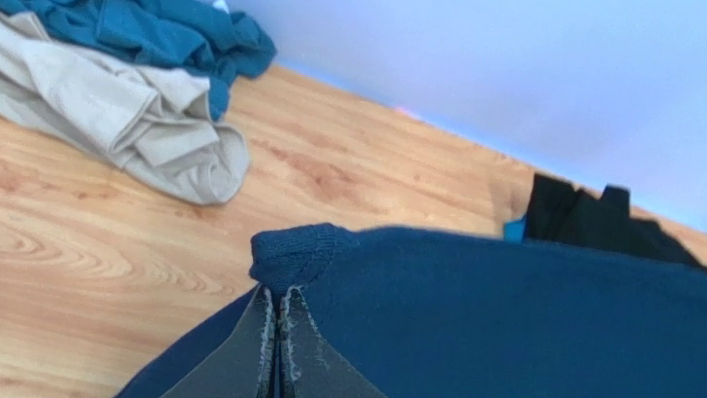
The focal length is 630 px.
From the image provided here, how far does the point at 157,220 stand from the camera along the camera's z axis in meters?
0.618

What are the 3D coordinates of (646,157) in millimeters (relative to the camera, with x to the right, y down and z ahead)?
(404, -57, 932)

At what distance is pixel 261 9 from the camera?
74.3cm

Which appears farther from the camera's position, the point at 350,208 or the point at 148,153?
the point at 350,208

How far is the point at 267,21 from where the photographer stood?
75.9 centimetres

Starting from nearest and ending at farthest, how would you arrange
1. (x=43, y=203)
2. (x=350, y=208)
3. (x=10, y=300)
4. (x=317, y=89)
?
(x=10, y=300) < (x=43, y=203) < (x=350, y=208) < (x=317, y=89)

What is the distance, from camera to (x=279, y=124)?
758mm

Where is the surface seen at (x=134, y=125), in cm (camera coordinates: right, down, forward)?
(-20.6, -7.0, 57.7)

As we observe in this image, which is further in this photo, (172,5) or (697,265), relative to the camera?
(697,265)

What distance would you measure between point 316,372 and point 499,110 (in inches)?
31.97

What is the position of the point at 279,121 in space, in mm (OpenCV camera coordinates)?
(-91, -94, 762)

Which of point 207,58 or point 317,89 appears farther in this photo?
point 317,89

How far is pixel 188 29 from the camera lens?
0.668m

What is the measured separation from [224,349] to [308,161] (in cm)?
65.6

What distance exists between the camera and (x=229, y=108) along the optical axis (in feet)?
2.408

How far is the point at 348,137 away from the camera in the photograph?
0.801 metres

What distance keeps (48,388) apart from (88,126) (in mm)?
235

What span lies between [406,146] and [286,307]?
72.7 cm

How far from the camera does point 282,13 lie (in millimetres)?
748

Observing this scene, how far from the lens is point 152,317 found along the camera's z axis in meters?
0.566

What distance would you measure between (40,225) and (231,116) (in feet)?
0.846

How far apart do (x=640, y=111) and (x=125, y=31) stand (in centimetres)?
64.4

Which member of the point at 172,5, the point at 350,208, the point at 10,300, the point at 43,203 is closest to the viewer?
the point at 10,300
